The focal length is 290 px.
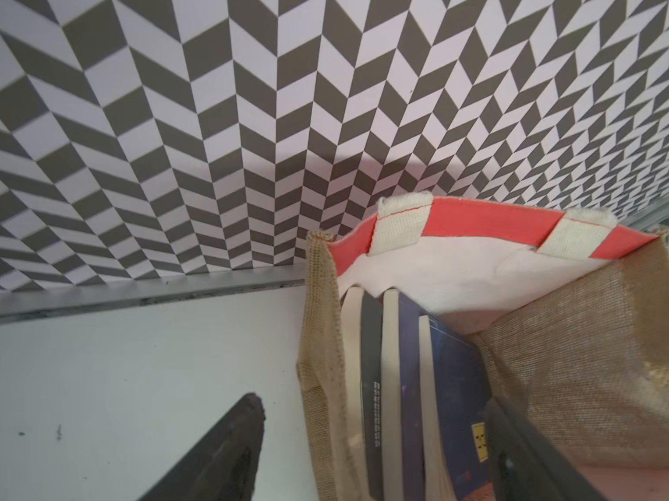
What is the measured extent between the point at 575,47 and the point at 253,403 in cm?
32.6

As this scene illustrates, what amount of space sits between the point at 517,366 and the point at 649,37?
307 millimetres

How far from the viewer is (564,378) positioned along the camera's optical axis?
272 millimetres

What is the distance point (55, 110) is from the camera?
7.11 inches

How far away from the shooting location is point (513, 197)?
1.341 ft

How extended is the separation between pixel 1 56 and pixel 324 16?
16.7 centimetres

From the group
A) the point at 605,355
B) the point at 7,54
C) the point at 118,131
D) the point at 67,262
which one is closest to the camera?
the point at 7,54

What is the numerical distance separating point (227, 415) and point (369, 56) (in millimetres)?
205

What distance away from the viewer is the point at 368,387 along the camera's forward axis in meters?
0.206

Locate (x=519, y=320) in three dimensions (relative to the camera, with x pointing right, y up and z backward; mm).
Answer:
(205, -73, -318)

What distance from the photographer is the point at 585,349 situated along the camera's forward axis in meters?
0.254

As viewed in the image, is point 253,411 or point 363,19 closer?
point 253,411

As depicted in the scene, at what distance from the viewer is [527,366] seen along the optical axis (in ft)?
1.014

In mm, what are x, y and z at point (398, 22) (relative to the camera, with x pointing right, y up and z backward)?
(40, 131, -181)

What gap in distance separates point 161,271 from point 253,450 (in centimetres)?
30.0

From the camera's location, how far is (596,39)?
0.232 m

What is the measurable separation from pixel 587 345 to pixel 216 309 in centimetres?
37.8

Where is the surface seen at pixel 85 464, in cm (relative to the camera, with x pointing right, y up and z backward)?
(-21.7, -17.5, -25.8)

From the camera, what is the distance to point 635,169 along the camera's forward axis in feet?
1.471

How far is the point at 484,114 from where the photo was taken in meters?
0.264

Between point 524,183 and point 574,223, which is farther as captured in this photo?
point 524,183

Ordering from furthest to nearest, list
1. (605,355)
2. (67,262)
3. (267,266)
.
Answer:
(267,266) > (67,262) > (605,355)

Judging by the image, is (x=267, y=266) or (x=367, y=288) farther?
(x=267, y=266)
